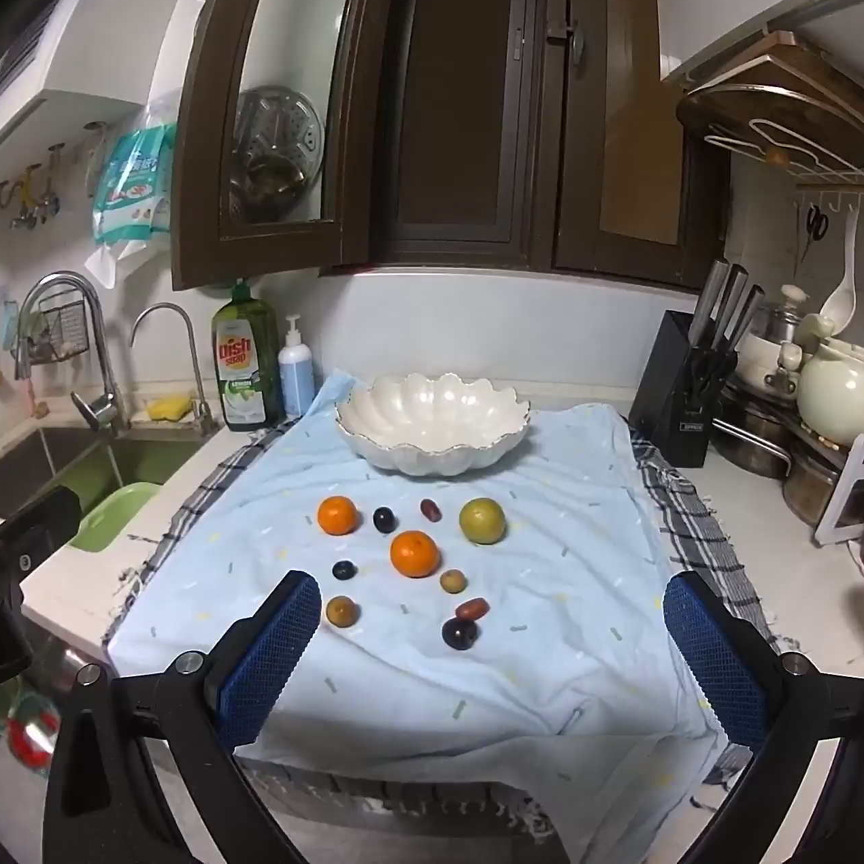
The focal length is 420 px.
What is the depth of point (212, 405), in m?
0.718
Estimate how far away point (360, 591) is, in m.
0.363
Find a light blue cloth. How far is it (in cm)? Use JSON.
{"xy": [575, 703], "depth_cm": 26.1}
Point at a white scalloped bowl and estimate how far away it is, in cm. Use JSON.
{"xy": [420, 426], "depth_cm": 68.0}
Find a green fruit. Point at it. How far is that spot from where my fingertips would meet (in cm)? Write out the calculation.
Where the fingertips would meet: pixel (495, 563), depth ~ 12.9 cm
Green fruit: pixel (480, 518), depth ~ 42.6 cm
Ahead = object depth - fingertip depth = 42.6 - 12.9 = 29.7 cm
Right of the fingertips ~ -1.3 cm
Down from the fingertips ~ 3.6 cm
Total distance = sqrt(ahead**2 + right**2 + down**2) = sqrt(29.7**2 + (-1.3)**2 + 3.6**2) = 29.9 cm
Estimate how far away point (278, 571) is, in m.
0.371
